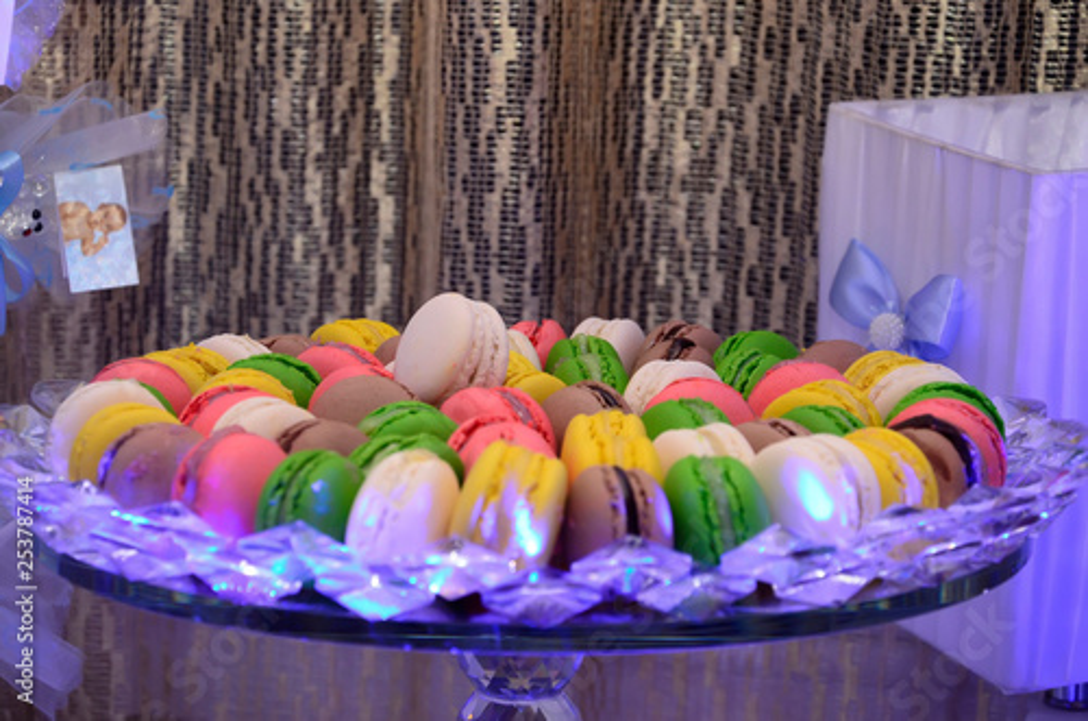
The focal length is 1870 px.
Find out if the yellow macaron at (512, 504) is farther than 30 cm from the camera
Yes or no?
yes
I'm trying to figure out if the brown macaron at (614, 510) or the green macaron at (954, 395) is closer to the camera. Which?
The brown macaron is closest.
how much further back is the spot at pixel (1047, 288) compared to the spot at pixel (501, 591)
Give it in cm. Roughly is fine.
Roughly 46 cm farther from the camera.
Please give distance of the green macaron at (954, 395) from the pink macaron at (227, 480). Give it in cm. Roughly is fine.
Estimated: 31 cm.
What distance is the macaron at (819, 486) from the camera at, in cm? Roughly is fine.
Approximately 63 cm.
